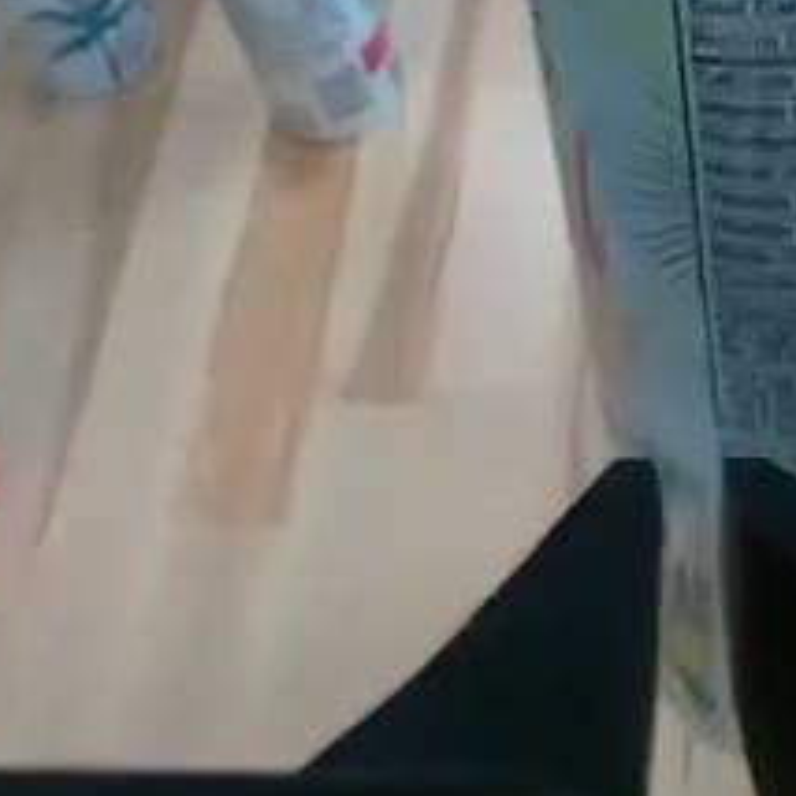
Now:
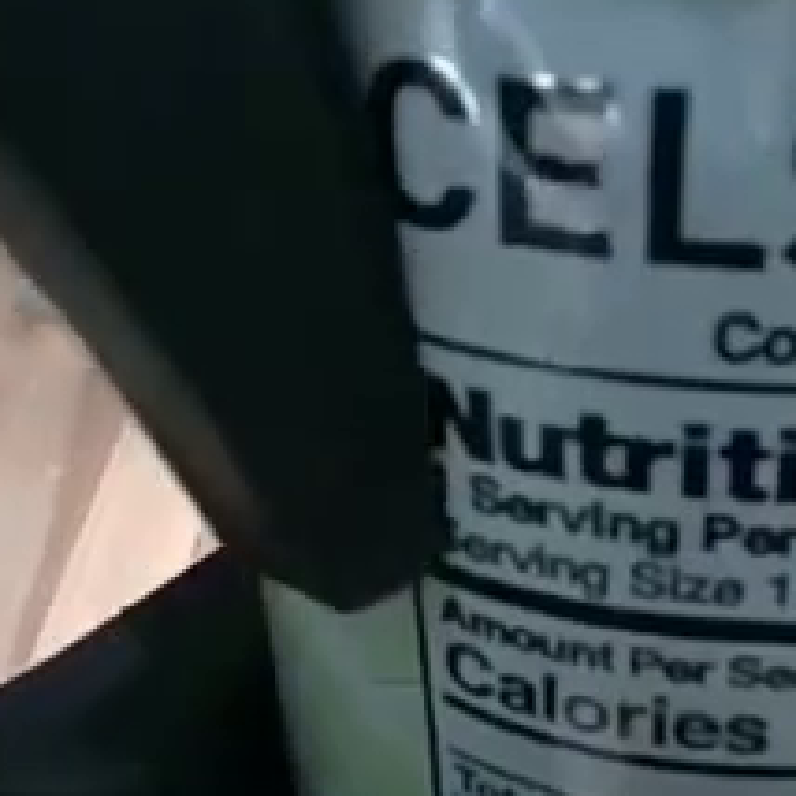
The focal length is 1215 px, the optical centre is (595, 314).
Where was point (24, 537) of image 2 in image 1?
[66, 295]
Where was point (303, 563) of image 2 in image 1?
on the gripper
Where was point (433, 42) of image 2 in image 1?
out of view
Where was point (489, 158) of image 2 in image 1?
out of view
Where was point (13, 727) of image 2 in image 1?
on the gripper
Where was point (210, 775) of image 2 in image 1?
on the gripper
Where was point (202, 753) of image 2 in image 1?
on the gripper
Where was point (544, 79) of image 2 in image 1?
out of view
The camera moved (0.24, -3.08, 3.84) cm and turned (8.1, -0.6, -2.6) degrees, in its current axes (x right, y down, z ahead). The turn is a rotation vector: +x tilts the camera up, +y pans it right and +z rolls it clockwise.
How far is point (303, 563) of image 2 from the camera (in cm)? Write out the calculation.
Match in image 1: it moves with the camera, so can't triangulate
Depth by eye ≈ 5.0 cm
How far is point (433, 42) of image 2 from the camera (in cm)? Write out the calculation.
Match in image 1: out of view, so can't triangulate
Depth by eye ≈ 4.1 cm
